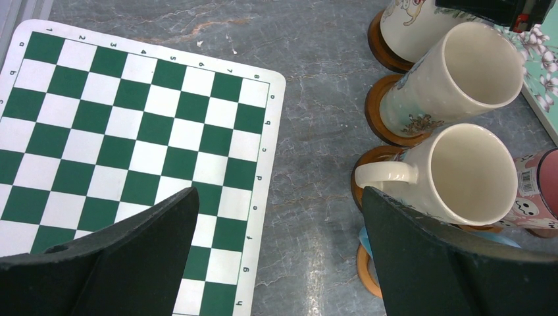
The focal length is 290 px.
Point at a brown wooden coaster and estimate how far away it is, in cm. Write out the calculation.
Pixel: (363, 257)
Edge pixels: (358, 248), (373, 294)
Size in pixels = sqrt((373 - 358)^2 + (294 - 248)^2) = 48 px
True size ≈ 5.7 cm
Distance from the camera = focal length * true size / size in pixels = 290 * 5.7 / 48 = 34.4 cm
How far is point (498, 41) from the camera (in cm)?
28.9
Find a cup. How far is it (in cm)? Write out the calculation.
Pixel: (477, 83)
Edge pixels: (422, 58), (477, 115)
Size in pixels = sqrt((477 - 422)^2 + (115 - 58)^2) = 79 px
True size ≈ 7.9 cm
Distance from the camera = focal length * true size / size in pixels = 290 * 7.9 / 79 = 29.0 cm
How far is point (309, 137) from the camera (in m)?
0.385
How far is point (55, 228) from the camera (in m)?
0.307
